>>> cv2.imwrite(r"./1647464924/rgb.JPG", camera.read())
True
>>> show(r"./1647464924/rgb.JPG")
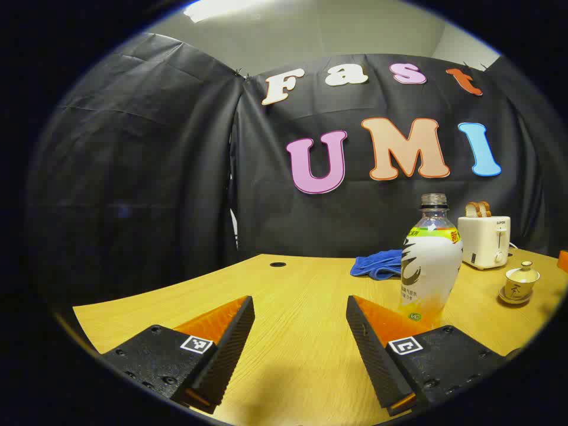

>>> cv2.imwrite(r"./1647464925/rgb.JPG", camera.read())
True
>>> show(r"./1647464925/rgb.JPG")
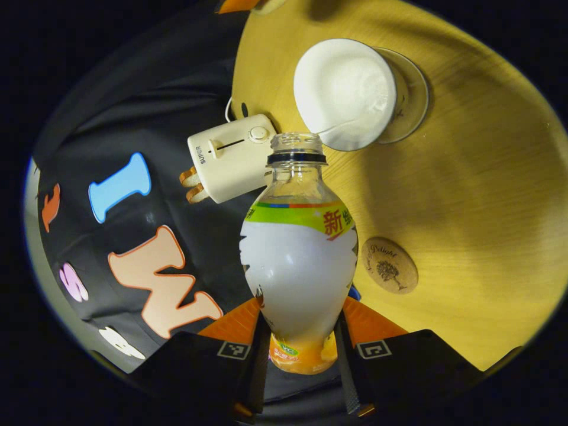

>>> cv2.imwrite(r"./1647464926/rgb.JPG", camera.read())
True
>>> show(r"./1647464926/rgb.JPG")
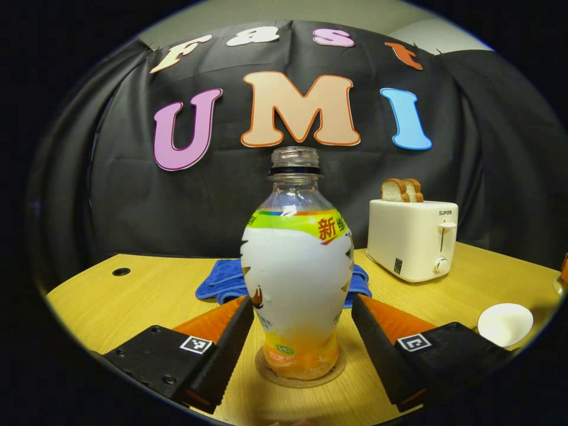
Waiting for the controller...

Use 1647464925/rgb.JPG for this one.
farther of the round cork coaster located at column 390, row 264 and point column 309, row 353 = The round cork coaster located at column 390, row 264
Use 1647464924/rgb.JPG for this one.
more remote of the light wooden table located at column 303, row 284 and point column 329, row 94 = Point column 329, row 94
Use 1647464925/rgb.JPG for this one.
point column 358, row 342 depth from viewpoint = 6.7 cm
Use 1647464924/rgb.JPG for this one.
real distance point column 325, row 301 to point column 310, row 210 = 57.6 cm
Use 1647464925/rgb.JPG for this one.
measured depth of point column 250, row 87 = 39.1 cm
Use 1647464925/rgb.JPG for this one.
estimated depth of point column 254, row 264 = 8.6 cm
